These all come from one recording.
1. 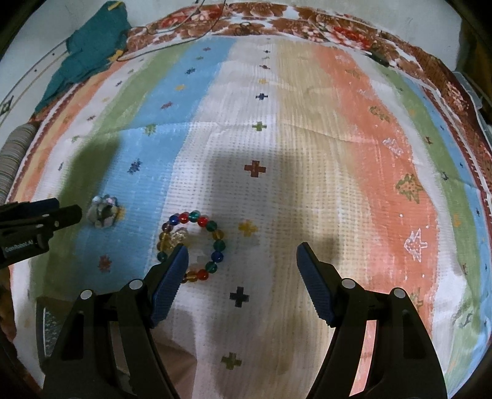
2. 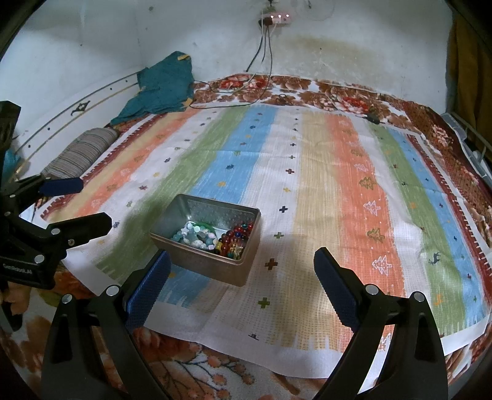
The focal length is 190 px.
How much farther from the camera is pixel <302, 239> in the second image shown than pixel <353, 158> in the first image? 0.109 m
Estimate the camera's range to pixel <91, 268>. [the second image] 0.230 m
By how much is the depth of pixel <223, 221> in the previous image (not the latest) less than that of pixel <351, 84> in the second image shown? 0.627 m
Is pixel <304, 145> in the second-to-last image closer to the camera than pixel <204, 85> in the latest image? yes
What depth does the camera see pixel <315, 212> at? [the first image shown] 0.158 m
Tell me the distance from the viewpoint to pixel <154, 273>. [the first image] 0.081 m
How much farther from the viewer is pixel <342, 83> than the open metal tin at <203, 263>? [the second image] 0.571 m
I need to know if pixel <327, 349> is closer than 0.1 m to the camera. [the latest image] no
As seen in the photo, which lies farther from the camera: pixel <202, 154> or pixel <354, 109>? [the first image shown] pixel <354, 109>
